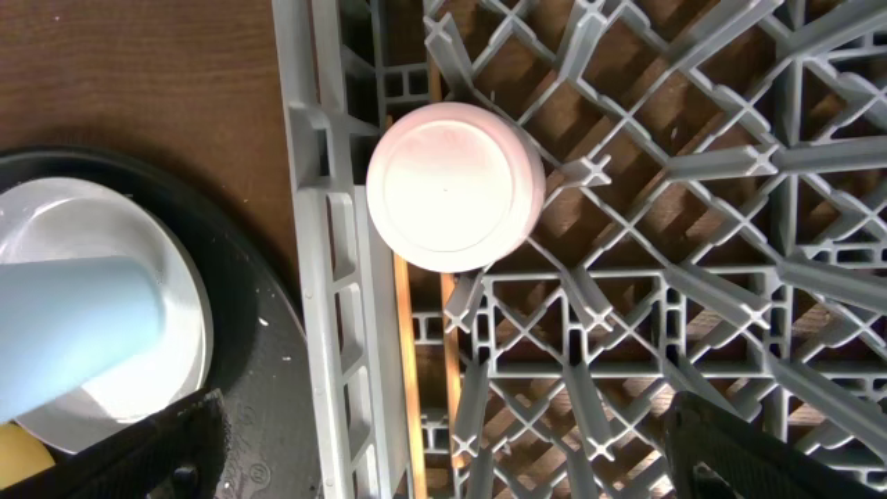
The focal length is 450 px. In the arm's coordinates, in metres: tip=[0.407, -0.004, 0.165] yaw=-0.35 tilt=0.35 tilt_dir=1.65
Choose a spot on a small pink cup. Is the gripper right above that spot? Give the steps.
Small pink cup: at (458, 173)
Where the gripper would land: (473, 313)
Error right in the image ≈ -0.003 m
Error up in the image ≈ 0.053 m
Image right, in the arm's axes = (cos(yaw), sin(yaw)) = (cos(-0.35), sin(-0.35)) = (0.939, -0.343)
Image up, in the arm's axes = (-sin(yaw), cos(yaw)) = (0.343, 0.939)
Move = error right × image right + error up × image up = -0.003 × (0.939, -0.343) + 0.053 × (0.343, 0.939) = (0.015, 0.051) m
New position = tip + move = (0.407, -0.004) + (0.015, 0.051) = (0.422, 0.047) m
Distance to move = √(0.015² + 0.051²) = 0.053 m
Lined up (within 0.02 m)? 0.053 ≥ 0.02, so no
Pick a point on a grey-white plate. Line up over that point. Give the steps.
Grey-white plate: at (69, 219)
Where the gripper would land: (473, 313)
Error right in the image ≈ -0.277 m
Error up in the image ≈ 0.031 m
Image right, in the arm's axes = (cos(yaw), sin(yaw)) = (cos(-0.35), sin(-0.35)) = (0.939, -0.343)
Image up, in the arm's axes = (-sin(yaw), cos(yaw)) = (0.343, 0.939)
Move = error right × image right + error up × image up = -0.277 × (0.939, -0.343) + 0.031 × (0.343, 0.939) = (-0.249, 0.124) m
New position = tip + move = (0.407, -0.004) + (-0.249, 0.124) = (0.158, 0.120) m
Distance to move = √((-0.249)² + 0.124²) = 0.278 m
Already lined up (within 0.02 m)? 0.278 ≥ 0.02, so no
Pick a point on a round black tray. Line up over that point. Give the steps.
Round black tray: at (259, 355)
Where the gripper would land: (473, 313)
Error right in the image ≈ -0.145 m
Error up in the image ≈ -0.056 m
Image right, in the arm's axes = (cos(yaw), sin(yaw)) = (cos(-0.35), sin(-0.35)) = (0.939, -0.343)
Image up, in the arm's axes = (-sin(yaw), cos(yaw)) = (0.343, 0.939)
Move = error right × image right + error up × image up = -0.145 × (0.939, -0.343) + (-0.056) × (0.343, 0.939) = (-0.155, -0.003) m
New position = tip + move = (0.407, -0.004) + (-0.155, -0.003) = (0.252, -0.007) m
Distance to move = √((-0.155)² + (-0.003)²) = 0.155 m
Already lined up (within 0.02 m)? 0.155 ≥ 0.02, so no
